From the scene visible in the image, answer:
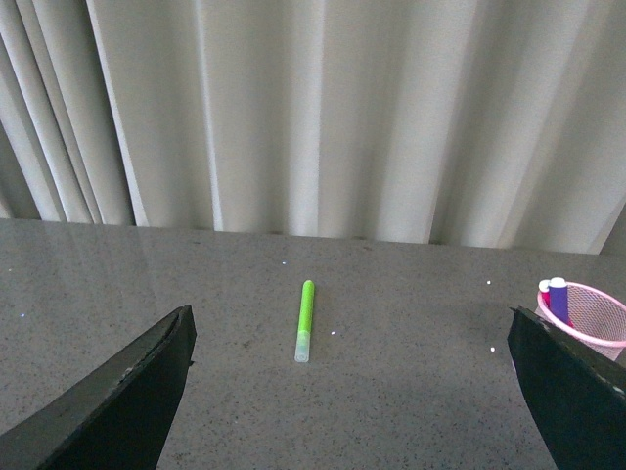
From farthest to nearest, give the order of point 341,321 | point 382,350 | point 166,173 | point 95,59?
point 166,173, point 95,59, point 341,321, point 382,350

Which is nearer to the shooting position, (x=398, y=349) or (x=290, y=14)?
(x=398, y=349)

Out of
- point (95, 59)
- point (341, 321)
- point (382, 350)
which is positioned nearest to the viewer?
point (382, 350)

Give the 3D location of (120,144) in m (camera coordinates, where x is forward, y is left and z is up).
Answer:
(0.583, 0.289, 0.145)

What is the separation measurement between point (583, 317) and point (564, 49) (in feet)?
1.11

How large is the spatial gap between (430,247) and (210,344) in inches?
15.63

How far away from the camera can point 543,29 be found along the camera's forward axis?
0.50m

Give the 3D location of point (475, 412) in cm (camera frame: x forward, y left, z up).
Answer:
(39.3, -16.5, -17.4)

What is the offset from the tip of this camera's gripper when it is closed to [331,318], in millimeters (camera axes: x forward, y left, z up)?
(399, -14, -78)

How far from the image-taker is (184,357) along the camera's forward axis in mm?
94

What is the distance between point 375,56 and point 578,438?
1.780 ft

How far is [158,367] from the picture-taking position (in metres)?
0.08

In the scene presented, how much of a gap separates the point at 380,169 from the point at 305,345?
32.0cm

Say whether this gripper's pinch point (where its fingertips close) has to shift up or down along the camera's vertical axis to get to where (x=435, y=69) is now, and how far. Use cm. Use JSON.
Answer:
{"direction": "up", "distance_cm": 25.2}

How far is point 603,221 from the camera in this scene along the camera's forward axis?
0.64m

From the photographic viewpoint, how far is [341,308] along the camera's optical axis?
1.694 ft

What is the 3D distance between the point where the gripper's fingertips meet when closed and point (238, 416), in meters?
0.32

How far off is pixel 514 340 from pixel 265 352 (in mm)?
378

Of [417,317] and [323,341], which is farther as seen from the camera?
[417,317]

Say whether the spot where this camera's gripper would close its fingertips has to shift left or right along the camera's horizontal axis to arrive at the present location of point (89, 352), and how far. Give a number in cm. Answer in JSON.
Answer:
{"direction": "left", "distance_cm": 26.2}

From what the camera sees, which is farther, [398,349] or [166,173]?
[166,173]

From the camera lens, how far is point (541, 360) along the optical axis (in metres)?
0.09

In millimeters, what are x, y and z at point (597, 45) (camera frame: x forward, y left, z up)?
(521, -383, 263)

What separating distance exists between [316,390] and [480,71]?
486 mm

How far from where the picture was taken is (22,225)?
66.7 cm

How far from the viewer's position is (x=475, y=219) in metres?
0.67

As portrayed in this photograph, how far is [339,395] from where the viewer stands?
1.320 ft
